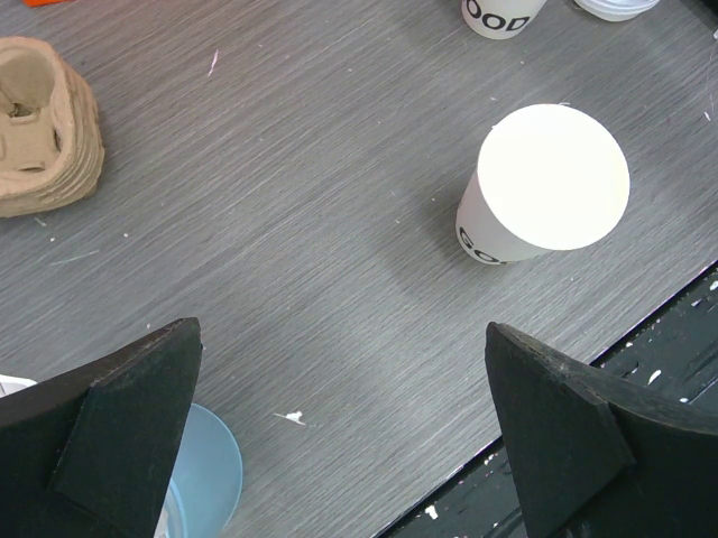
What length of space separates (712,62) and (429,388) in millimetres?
380

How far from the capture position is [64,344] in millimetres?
350

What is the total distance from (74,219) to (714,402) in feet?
1.657

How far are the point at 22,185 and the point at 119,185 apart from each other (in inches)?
3.38

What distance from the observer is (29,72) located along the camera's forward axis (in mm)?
316

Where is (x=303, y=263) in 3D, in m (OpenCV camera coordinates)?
(-0.043, -0.004, 0.372)

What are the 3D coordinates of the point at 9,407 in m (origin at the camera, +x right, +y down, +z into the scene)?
(-0.059, 0.023, 0.080)

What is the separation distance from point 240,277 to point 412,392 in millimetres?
155

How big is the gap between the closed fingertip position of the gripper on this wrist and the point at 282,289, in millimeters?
224

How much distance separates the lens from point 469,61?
0.414 meters

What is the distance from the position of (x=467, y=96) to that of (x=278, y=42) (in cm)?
16.5

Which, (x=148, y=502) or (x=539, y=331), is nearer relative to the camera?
(x=148, y=502)

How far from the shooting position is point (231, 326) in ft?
1.181

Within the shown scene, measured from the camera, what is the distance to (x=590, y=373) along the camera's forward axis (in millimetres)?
101

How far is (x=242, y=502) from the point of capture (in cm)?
33.7

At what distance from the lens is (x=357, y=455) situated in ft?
1.138

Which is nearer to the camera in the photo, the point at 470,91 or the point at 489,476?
the point at 489,476

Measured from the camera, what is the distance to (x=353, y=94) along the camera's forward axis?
40.2 cm

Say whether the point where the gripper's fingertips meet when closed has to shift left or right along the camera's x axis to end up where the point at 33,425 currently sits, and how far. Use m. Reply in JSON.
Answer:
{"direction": "left", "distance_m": 0.043}

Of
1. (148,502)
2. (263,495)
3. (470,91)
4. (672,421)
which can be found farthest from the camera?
(470,91)

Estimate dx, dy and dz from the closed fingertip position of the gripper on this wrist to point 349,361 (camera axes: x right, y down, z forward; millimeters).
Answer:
(-2, 50, 210)

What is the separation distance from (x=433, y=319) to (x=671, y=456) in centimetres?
30.5

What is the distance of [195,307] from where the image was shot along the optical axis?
1.185 feet

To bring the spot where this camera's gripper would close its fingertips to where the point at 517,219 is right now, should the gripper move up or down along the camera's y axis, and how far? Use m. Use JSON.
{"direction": "up", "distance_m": 0.047}

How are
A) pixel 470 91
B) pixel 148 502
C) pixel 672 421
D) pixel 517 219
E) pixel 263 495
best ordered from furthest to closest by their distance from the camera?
1. pixel 470 91
2. pixel 263 495
3. pixel 517 219
4. pixel 148 502
5. pixel 672 421

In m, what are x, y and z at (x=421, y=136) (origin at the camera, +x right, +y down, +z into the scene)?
(0.051, -0.109, 0.398)
